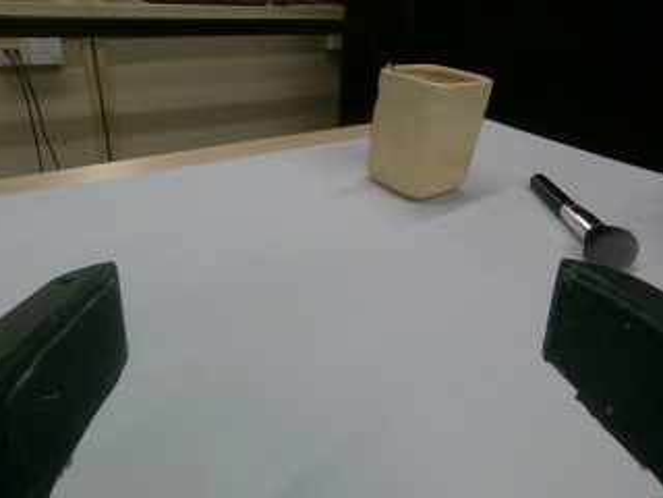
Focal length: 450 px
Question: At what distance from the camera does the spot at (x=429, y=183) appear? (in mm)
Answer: 427

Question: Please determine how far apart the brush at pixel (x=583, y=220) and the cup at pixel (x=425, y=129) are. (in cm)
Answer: 15.5

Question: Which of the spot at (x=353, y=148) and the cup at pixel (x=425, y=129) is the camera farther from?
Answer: spot at (x=353, y=148)

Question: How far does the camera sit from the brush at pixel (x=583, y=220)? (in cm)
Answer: 40.4

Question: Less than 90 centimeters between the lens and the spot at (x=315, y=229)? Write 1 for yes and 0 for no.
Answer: 1

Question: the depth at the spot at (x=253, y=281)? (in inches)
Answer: 11.9

